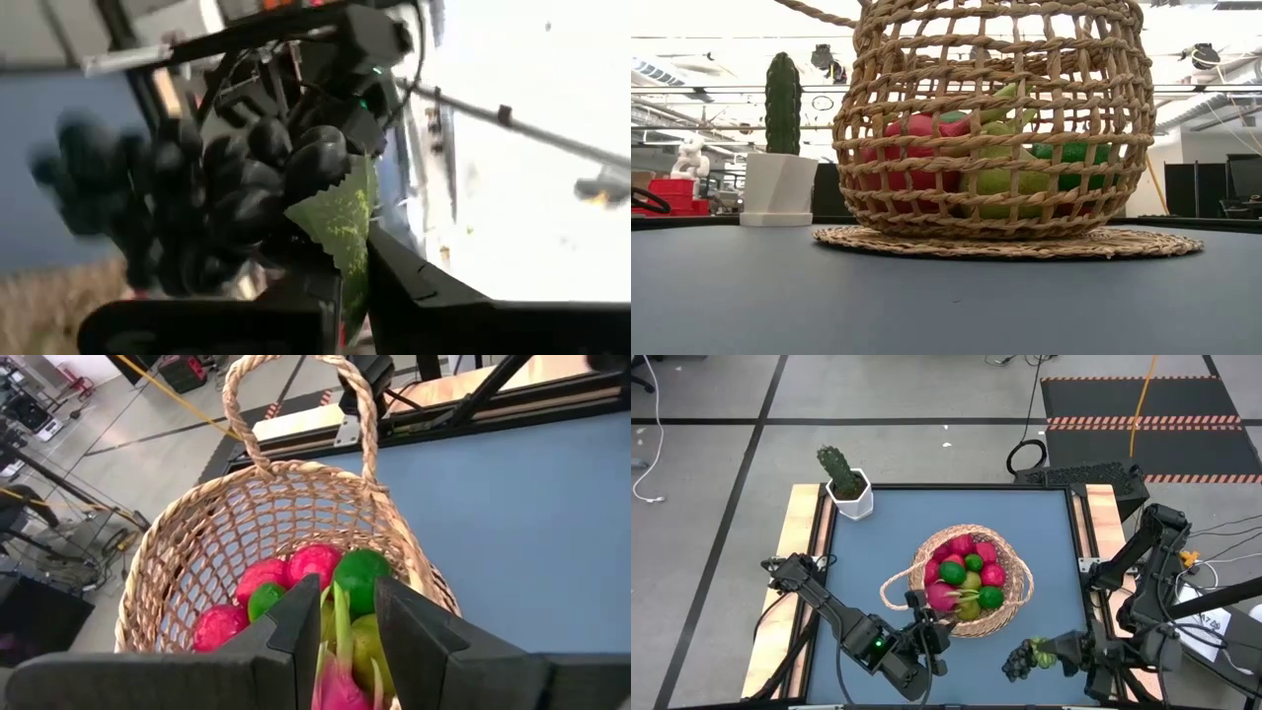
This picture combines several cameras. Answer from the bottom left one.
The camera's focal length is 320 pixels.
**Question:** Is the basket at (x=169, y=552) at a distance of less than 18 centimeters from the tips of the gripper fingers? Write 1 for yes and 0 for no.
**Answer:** 0

